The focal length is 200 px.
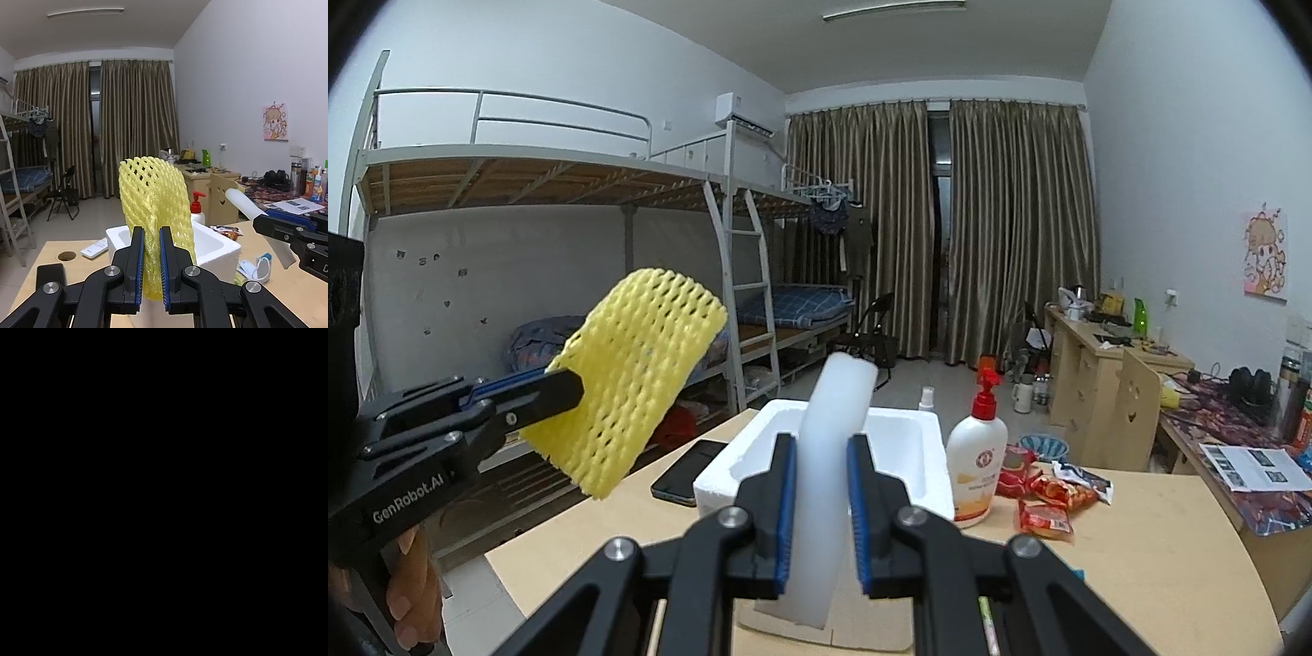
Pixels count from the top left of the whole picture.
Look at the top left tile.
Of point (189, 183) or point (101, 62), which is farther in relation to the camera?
point (101, 62)

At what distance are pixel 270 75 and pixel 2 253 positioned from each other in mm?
3121

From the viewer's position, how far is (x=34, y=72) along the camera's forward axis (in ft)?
10.134

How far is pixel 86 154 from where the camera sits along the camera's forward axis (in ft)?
11.528

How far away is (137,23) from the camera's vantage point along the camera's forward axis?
2.756m

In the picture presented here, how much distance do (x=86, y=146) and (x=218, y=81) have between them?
2.559 metres

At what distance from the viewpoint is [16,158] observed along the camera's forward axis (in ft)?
10.243

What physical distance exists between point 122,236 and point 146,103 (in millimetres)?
3629

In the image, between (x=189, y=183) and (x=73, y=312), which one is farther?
(x=189, y=183)

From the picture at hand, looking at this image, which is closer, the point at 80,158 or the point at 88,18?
the point at 88,18

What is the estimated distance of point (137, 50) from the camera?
361.7 cm

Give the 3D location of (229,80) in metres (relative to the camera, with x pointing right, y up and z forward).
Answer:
(0.756, 0.969, 2.070)

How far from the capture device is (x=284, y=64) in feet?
4.085

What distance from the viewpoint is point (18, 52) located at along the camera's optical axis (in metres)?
2.747

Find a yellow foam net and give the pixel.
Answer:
(155, 201)

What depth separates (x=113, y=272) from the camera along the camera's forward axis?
0.072m

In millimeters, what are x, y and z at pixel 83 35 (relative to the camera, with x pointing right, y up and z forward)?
(-1398, 2396, 2876)

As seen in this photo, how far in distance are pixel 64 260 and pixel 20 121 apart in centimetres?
252.4
